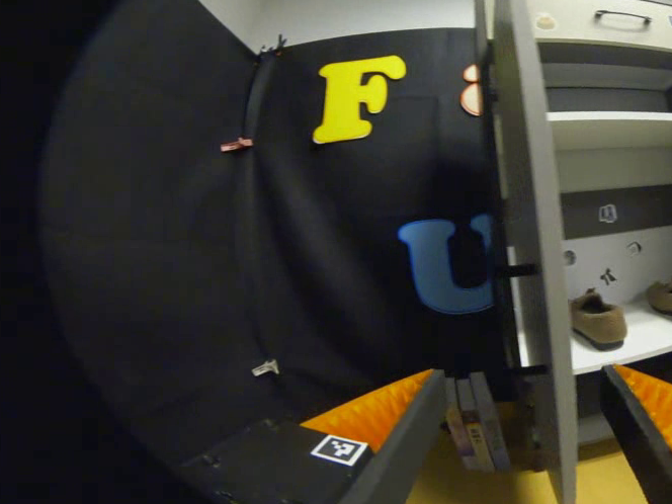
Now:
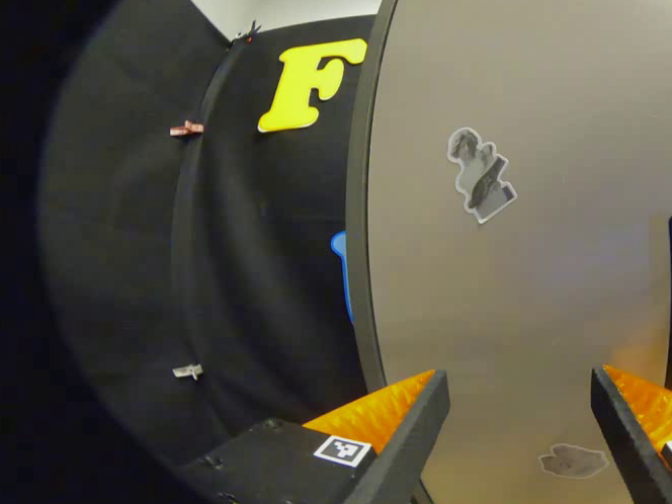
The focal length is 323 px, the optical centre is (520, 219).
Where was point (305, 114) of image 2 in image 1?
[358, 127]
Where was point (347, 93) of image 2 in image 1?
[395, 107]
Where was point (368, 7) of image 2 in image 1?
[393, 22]
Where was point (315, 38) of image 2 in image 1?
[351, 54]
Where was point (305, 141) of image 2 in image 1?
[362, 150]
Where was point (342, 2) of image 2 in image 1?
[359, 14]
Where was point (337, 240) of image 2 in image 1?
[404, 231]
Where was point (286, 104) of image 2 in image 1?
[338, 117]
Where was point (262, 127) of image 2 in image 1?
[317, 138]
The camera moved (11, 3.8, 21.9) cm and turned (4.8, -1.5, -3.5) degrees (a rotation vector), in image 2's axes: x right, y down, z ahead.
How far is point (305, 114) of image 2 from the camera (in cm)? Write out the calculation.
In image 1: (358, 127)
Lens distortion: too large to triangulate
Depth by eye ≈ 64.5 cm
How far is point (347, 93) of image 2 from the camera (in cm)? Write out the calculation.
In image 1: (395, 107)
Lens distortion: too large to triangulate
Depth by eye ≈ 67.9 cm
